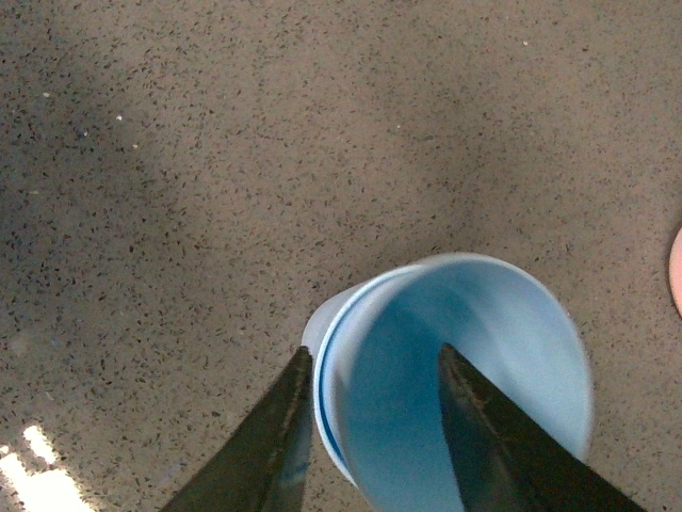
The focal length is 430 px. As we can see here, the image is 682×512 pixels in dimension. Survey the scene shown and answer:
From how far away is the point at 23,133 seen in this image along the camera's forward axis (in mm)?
190

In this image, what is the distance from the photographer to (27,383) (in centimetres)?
17.6

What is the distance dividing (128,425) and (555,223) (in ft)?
0.80

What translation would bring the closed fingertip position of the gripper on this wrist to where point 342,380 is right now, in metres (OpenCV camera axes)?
(-0.008, 0.009, 0.010)

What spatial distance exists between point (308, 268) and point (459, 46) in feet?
0.53

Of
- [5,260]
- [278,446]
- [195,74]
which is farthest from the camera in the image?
[195,74]

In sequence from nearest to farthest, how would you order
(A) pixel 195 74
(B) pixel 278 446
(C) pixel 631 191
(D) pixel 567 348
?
(B) pixel 278 446, (D) pixel 567 348, (A) pixel 195 74, (C) pixel 631 191

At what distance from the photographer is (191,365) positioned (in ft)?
0.63

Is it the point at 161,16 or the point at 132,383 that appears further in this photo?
the point at 161,16

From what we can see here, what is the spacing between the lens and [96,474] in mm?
177

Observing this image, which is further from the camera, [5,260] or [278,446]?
[5,260]

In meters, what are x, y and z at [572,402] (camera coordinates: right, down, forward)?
(0.065, 0.040, 0.118)

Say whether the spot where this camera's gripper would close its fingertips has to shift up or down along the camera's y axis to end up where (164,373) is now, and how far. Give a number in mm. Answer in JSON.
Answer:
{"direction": "down", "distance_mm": 28}

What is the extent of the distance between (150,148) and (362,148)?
0.346 ft

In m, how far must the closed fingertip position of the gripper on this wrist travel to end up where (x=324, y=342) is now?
0.02

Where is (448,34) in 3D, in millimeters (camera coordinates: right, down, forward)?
(63, -134, 249)

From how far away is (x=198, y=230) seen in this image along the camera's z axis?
0.20 m

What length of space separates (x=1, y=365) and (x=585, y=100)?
342mm

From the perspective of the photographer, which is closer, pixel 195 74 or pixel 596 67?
pixel 195 74

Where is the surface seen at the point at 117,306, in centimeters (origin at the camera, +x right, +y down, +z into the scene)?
(-10.0, 2.0, 18.8)

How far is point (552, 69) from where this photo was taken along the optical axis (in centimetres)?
26.3

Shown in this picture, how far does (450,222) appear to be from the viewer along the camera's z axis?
0.758 ft

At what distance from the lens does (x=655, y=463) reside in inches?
9.35

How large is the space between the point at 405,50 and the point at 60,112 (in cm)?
18.1

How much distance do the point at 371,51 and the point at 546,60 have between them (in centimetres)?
11.5

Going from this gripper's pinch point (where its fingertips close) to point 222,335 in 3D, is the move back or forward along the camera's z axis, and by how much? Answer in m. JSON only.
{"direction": "forward", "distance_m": 0.096}

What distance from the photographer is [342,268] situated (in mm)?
213
